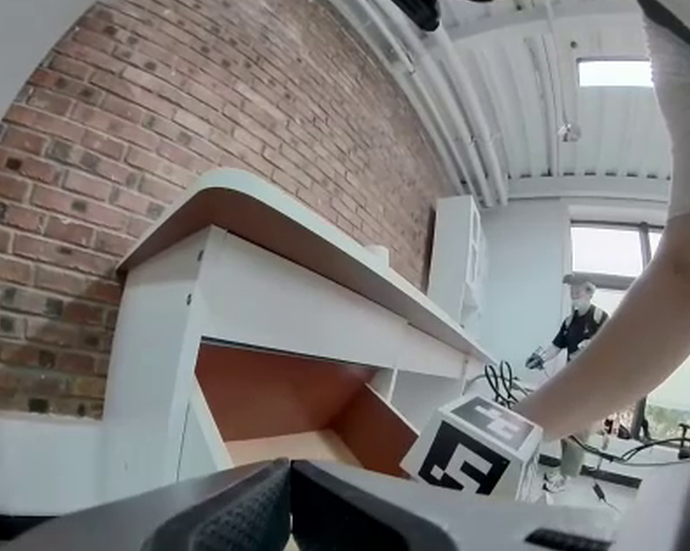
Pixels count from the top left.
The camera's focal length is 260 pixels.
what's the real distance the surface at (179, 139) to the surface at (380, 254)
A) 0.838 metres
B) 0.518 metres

A

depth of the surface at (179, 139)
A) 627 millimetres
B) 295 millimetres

A

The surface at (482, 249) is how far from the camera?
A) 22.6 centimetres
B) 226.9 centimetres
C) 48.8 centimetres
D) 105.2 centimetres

B

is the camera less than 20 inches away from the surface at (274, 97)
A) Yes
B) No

B

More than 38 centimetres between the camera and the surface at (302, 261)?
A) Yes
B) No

B

